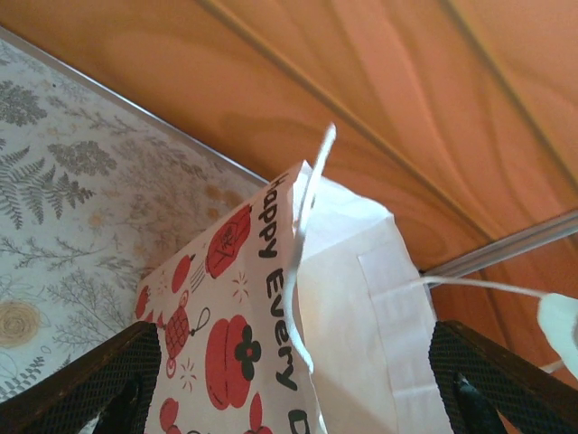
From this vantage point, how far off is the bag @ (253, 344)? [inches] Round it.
8 inches
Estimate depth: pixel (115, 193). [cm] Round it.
43 centimetres
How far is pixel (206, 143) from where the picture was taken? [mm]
613 millimetres
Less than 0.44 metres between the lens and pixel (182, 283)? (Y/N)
Y
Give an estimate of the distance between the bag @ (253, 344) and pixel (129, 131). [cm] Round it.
40 centimetres
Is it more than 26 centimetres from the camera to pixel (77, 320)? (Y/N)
Y
